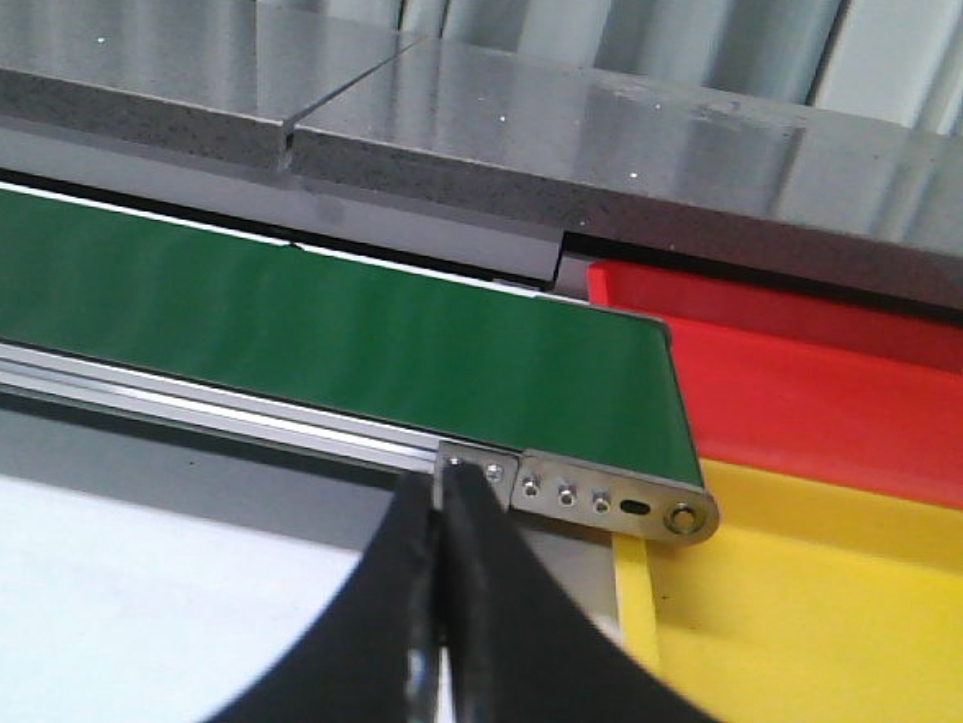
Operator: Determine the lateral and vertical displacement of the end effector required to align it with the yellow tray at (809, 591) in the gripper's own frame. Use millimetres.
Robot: It's 169 mm right and 182 mm down in the gripper's frame.
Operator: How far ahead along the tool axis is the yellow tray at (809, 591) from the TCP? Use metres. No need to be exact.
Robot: 0.21 m in the pointing direction.
